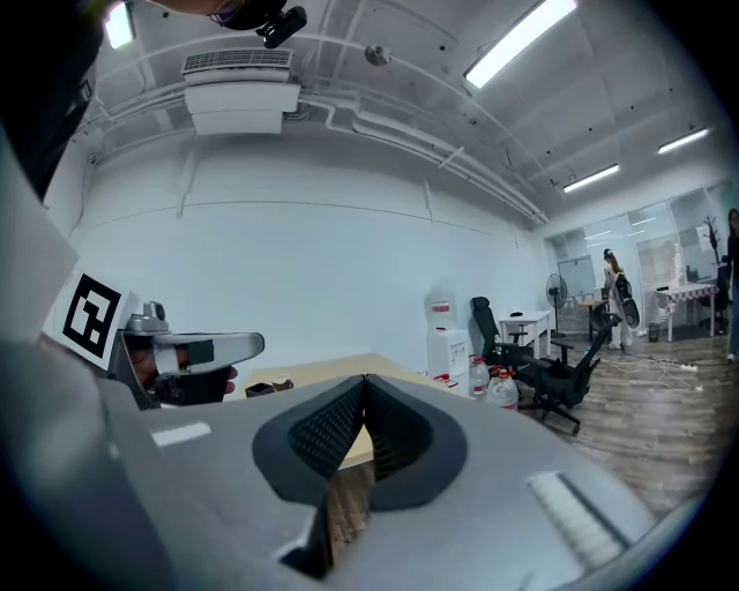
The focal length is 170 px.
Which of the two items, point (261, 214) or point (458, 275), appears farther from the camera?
point (458, 275)

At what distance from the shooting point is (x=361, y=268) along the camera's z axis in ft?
5.283

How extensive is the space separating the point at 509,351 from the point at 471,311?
2.324ft

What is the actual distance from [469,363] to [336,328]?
4.844 ft

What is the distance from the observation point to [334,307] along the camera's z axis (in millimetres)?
1470

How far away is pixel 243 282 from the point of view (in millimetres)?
1228

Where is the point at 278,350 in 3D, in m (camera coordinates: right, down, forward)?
(-0.667, 0.475, 1.263)

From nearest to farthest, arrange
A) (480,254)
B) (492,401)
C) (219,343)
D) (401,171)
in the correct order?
(219,343) → (492,401) → (401,171) → (480,254)

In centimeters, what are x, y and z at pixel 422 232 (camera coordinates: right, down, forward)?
(69.5, -68.6, 194.5)

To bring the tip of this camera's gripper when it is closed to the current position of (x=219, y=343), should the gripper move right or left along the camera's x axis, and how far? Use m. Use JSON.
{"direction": "left", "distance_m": 0.119}

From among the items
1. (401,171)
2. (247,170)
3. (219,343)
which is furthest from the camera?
(401,171)

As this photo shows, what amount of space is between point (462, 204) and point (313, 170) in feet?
7.337

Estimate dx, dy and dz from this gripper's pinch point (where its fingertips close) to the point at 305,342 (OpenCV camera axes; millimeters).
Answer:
(-463, 369, 1241)

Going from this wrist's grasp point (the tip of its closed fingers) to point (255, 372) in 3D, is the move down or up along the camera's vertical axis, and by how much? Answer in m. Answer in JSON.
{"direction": "down", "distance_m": 0.556}

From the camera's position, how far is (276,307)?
1302 millimetres

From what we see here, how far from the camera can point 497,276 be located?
246.9 centimetres

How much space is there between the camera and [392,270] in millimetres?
1725

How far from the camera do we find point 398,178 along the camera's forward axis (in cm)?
196.0

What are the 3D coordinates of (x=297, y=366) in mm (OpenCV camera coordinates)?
(-519, 601, 1263)

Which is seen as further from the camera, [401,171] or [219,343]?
[401,171]

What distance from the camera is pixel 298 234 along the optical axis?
1436 mm

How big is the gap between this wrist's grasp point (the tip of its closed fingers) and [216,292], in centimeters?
154.6

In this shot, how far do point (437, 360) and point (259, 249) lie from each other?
1.955 metres

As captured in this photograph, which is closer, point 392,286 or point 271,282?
point 271,282

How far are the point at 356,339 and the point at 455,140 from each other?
2943 millimetres

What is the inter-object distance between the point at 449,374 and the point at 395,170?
2441 mm

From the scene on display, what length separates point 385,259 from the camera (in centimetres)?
171.2
